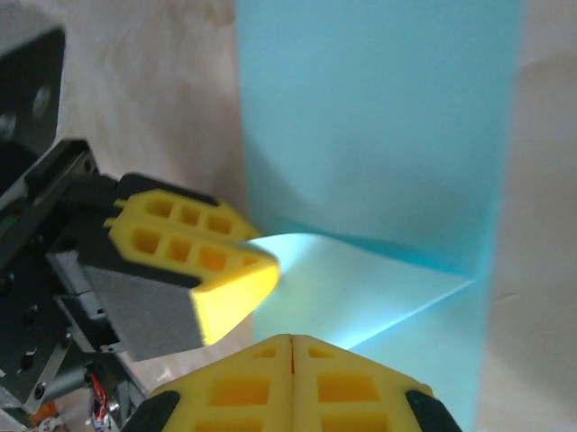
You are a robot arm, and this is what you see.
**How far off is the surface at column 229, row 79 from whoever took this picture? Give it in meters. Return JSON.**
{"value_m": 0.151}

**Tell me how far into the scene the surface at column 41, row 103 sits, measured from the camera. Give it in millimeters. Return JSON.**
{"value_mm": 112}

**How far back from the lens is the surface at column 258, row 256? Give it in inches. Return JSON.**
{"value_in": 5.4}

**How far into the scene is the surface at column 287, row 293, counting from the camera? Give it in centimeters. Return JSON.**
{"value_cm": 14.9}

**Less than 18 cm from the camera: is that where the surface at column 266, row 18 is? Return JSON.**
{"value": true}

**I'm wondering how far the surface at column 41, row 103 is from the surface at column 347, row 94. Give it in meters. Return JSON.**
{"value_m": 0.098}

